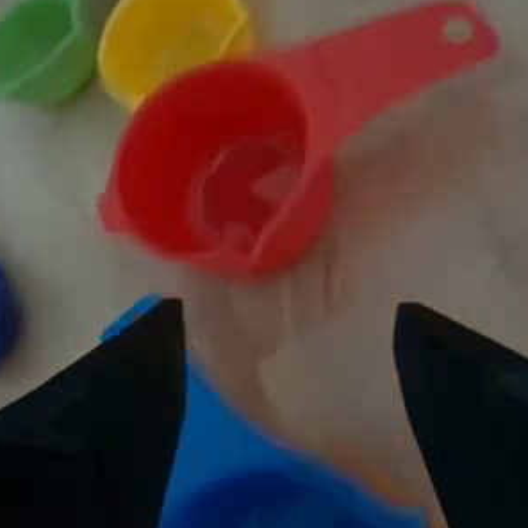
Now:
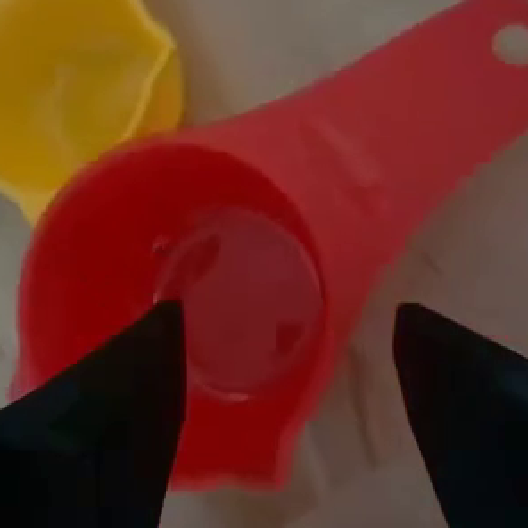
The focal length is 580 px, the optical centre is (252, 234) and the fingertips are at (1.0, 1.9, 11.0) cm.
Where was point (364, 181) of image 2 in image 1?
[344, 93]
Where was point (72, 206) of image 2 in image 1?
[160, 103]
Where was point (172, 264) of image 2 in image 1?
[217, 162]
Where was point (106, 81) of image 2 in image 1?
[201, 48]
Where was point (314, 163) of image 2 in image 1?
[313, 83]
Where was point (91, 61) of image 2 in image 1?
[195, 34]
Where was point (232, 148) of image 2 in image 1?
[269, 66]
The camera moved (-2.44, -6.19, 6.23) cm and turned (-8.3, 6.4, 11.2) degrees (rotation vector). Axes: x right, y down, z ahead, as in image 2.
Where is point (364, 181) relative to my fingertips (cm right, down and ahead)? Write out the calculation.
Same point in image 1: (344, 93)
Lens distortion: small
Without the rotation = (344, 93) rotated by (8.3, -6.4, -11.2) degrees = (243, -7)
Shift in y = -7 - 181 = -188 px
Pixels from centre = -7 - 234 = -241 px
Depth = (focal length × move down - pixels from centre × move ahead) / shift = (580 × (-6.19) - (-241) × 6.23) / (-188) = (-3590.2 - (-1501.43)) / (-188) = -2088.77 / (-188) = 11.1 cm
Right of the camera = (x - centre x) × depth / focal length = (364 - 252) × 11.1 / 580 = 2.1 cm
Down from the camera = (y - centre y) × depth / focal length = (181 - 234) × 11.1 / 580 = -1.0 cm
Offset = (right, down, depth) - fingertips = (2.1, -1.0, 11.1) - (1.0, 1.9, 11.0) = (1.1, -2.9, 0.1) cm
Would closing now pinch that exact spot? no
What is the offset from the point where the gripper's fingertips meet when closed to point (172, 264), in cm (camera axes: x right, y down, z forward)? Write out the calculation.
Same point in image 1: (217, 162)
Lens distortion: small
Without the rotation = (217, 162) rotated by (8.3, -6.4, -11.2) degrees = (127, 88)
Shift in y = 88 - 264 = -176 px
Pixels from centre = 88 - 234 = -146 px
Depth = (focal length × move down - pixels from centre × move ahead) / shift = (580 × (-6.19) - (-146) × 6.23) / (-176) = (-3590.2 - (-909.58)) / (-176) = -2680.62 / (-176) = 15.2 cm
Right of the camera = (x - centre x) × depth / focal length = (172 - 252) × 15.2 / 580 = -2.1 cm
Down from the camera = (y - centre y) × depth / focal length = (264 - 234) × 15.2 / 580 = 0.8 cm
Offset = (right, down, depth) - fingertips = (-2.1, 0.8, 15.2) - (1.0, 1.9, 11.0) = (-3.1, -1.1, 4.2) cm
Would closing now pinch that exact spot? no
